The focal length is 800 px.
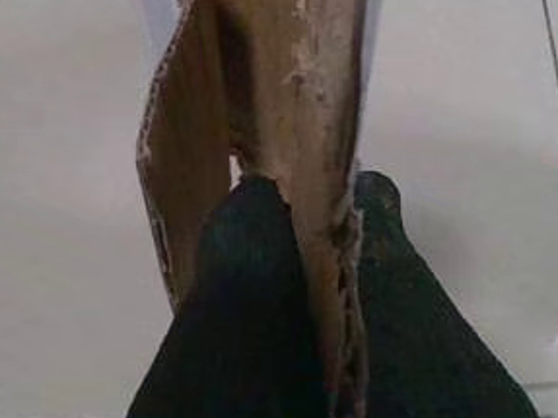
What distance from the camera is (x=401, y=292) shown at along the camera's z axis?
0.071 metres

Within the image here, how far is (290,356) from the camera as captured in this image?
6.7 centimetres

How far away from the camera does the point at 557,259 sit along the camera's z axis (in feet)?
1.897

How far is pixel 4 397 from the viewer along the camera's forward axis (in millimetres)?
614

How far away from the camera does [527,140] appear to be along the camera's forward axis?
0.585 m

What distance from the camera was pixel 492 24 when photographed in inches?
23.34

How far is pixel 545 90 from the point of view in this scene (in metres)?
0.586
